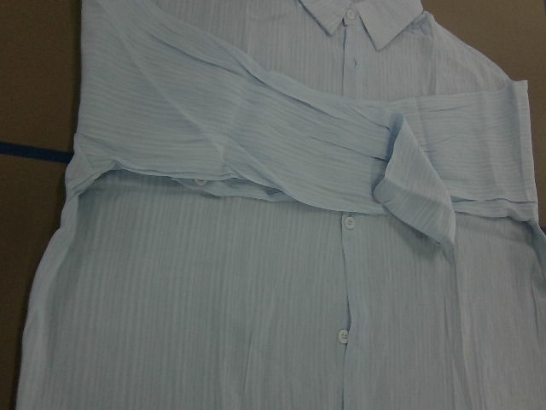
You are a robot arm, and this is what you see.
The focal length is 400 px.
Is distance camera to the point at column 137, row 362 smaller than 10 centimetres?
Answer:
no
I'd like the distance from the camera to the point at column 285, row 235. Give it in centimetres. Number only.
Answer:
37.1
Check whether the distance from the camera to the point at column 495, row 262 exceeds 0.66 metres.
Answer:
no
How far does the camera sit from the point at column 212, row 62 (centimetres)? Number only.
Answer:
38.8
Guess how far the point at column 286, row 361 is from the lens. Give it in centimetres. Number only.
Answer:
34.2
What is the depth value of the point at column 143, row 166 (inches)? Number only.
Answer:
13.1
